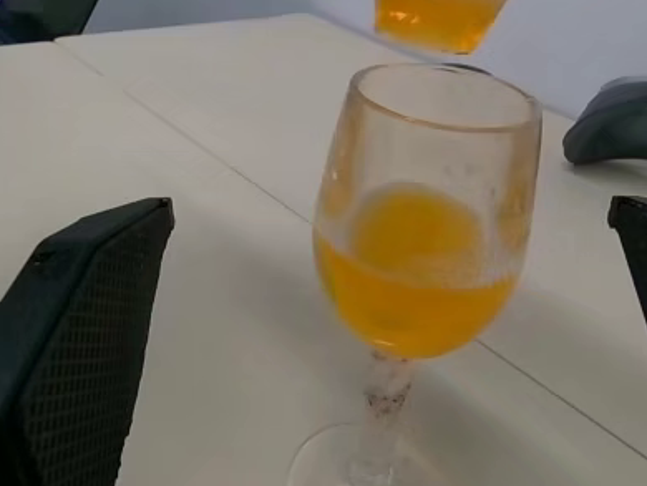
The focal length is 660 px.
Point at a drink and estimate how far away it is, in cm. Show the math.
Position in the image: (410, 279)
Opposite edges: (367, 196), (462, 344)
Size in the image = √((462 − 367)² + (344 − 196)²) = 176 px
Real size ≈ 5.6 cm
Depth = focal length × real size ÷ size in the image = 660 × 5.6 ÷ 176 = 21.0 cm
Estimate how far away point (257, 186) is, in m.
0.488
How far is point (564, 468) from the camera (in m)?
0.288
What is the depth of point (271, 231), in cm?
43.4
